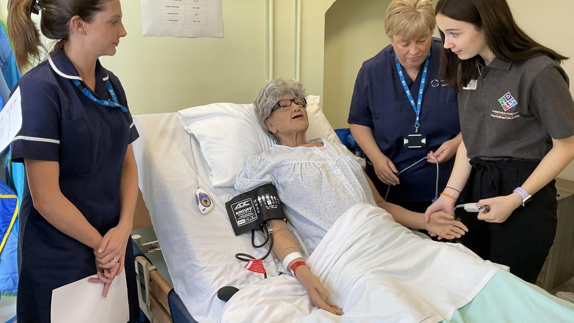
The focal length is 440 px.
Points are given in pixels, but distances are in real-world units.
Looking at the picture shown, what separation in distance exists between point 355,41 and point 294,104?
5.45 ft

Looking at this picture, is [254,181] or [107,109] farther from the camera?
[254,181]

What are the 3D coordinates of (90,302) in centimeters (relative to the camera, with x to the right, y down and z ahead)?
(-60, 43, 133)

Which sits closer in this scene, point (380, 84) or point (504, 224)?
point (504, 224)

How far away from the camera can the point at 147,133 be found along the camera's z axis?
1920 mm

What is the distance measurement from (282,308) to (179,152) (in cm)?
91

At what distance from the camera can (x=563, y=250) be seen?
8.39 ft

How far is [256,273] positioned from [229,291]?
19cm

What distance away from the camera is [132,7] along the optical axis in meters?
2.15

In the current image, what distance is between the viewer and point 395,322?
3.57ft

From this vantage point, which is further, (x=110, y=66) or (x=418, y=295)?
(x=110, y=66)

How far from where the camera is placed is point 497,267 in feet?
4.18

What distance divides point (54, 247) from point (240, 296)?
1.84 feet

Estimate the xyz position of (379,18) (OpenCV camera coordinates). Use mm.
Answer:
(727, -1126, 3426)

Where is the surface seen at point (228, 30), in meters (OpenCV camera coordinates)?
(-0.33, -0.75, 2.49)

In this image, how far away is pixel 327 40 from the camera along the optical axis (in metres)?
3.25

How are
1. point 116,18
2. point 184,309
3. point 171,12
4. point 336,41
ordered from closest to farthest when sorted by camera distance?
point 116,18
point 184,309
point 171,12
point 336,41

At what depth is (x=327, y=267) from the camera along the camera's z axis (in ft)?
4.78

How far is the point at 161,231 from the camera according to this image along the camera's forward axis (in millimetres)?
1745

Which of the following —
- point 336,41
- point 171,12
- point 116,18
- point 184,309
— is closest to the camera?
point 116,18

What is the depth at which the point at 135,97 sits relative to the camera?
7.41 ft

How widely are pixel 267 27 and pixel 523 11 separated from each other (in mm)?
1802

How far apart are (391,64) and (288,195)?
774 mm
